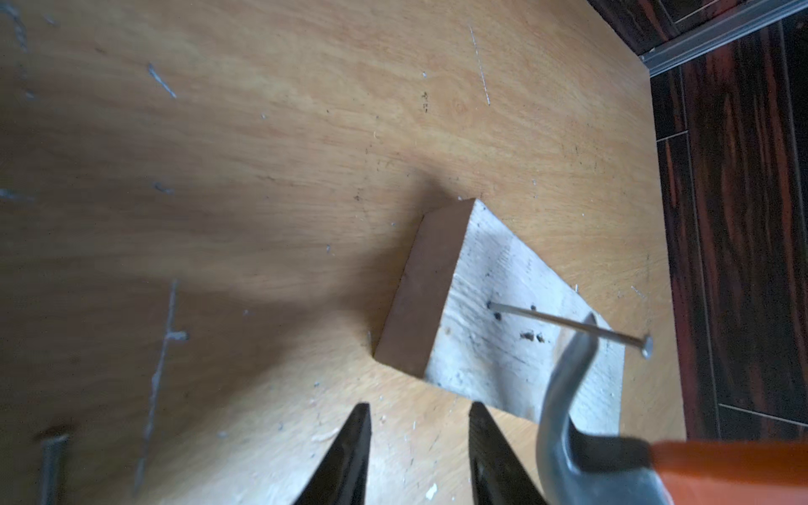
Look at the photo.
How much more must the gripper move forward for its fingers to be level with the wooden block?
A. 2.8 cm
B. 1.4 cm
A
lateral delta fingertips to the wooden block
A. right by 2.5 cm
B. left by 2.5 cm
A
